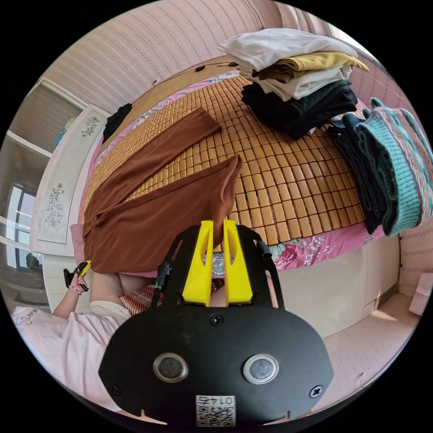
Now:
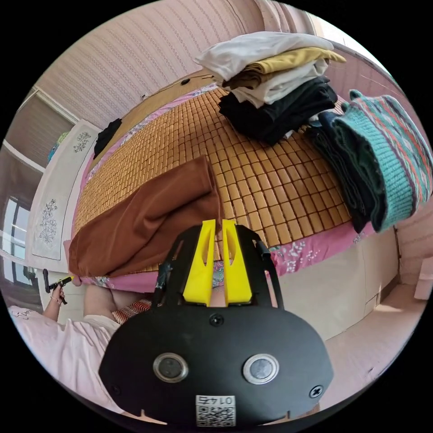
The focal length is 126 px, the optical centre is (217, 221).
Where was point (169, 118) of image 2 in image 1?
[186, 103]
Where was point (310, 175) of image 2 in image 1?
[331, 173]
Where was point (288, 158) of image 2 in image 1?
[311, 154]
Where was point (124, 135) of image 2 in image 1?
[135, 119]
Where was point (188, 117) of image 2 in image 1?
[206, 103]
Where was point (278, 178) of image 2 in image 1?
[302, 173]
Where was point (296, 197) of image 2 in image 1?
[317, 193]
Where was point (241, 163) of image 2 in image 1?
[266, 154]
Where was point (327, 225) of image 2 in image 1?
[344, 223]
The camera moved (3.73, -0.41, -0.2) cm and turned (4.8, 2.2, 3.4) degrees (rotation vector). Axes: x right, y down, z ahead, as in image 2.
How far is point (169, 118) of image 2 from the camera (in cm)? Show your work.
Same point in image 1: (186, 103)
Lens distortion: too large to triangulate
Estimated depth ~ 48.2 cm
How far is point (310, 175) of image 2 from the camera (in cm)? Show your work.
Same point in image 1: (331, 173)
Lens distortion: too large to triangulate
Estimated depth ~ 22.0 cm
